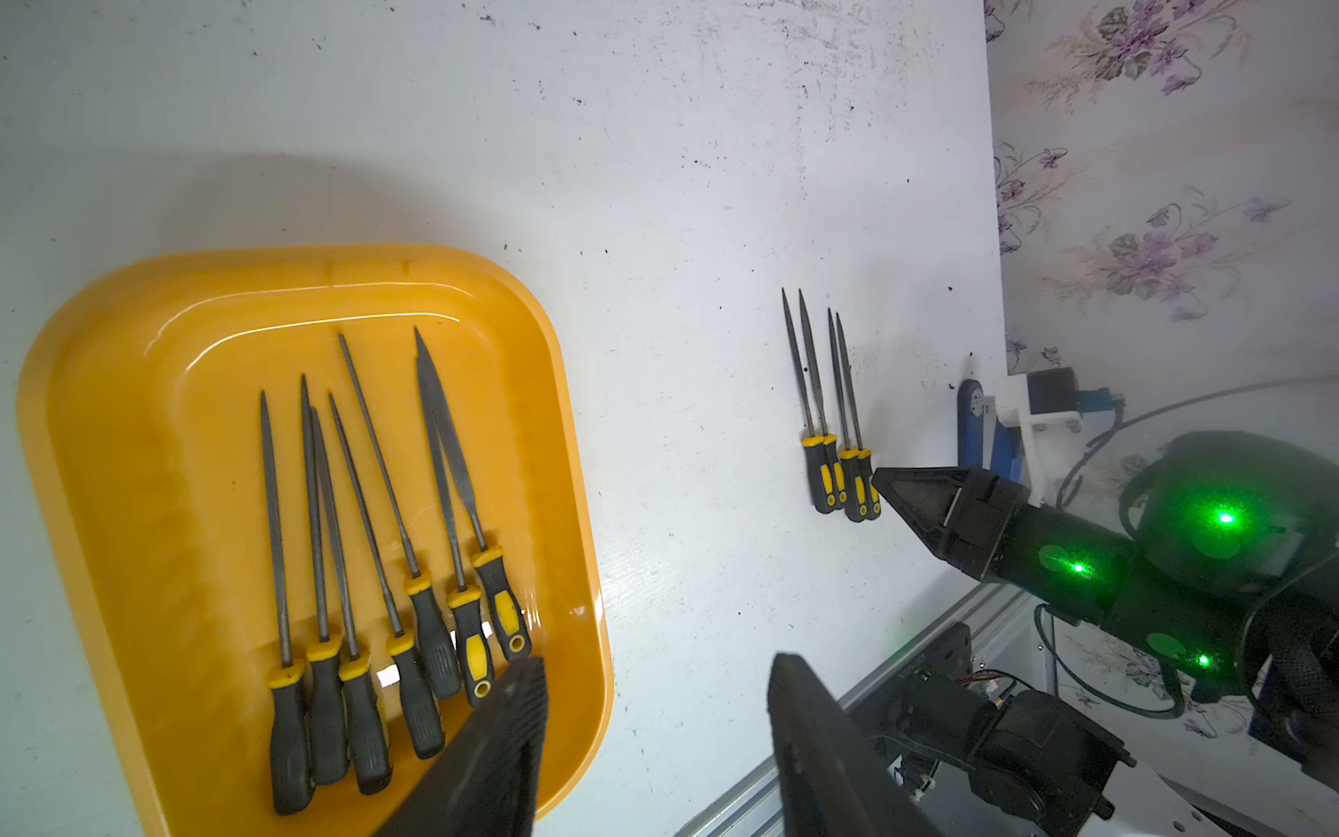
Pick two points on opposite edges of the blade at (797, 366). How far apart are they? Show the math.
True span ≈ 11.6 cm
Edge pixels: (783, 289), (811, 435)
Span in pixels = √((811 - 783)² + (435 - 289)²) = 149 px
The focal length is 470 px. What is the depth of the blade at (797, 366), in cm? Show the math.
Distance = focal length · true span / span in pixels = 470 · 11.6 / 149 = 36.6 cm
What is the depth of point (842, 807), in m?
0.061
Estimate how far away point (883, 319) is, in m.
0.442
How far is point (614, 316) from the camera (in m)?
0.301
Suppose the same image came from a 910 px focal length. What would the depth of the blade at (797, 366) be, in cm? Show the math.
Distance = focal length · true span / span in pixels = 910 · 11.6 / 149 = 70.8 cm
